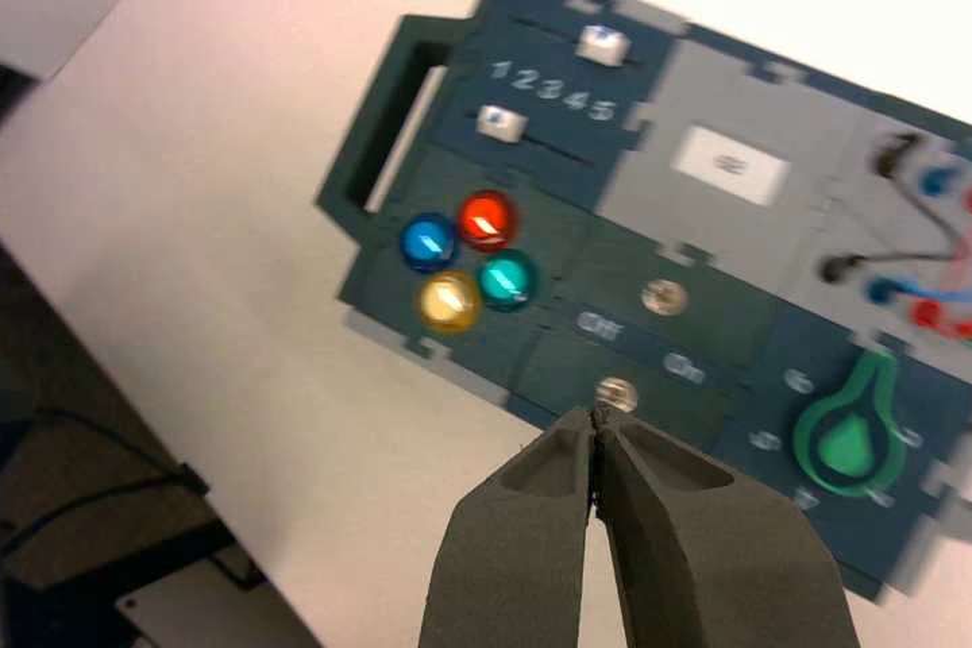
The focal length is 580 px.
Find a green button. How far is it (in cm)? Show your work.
Location: (506, 280)
Opposite edges: (480, 290), (532, 272)
Size in the image = sqrt((532 - 480)^2 + (290 - 272)^2) = 55 px
Real size ≈ 2.8 cm
Distance = focal length * real size / size in the image = 580 * 2.8 / 55 = 29.5 cm
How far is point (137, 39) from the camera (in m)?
0.45
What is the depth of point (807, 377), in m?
0.27
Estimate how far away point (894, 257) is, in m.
0.27
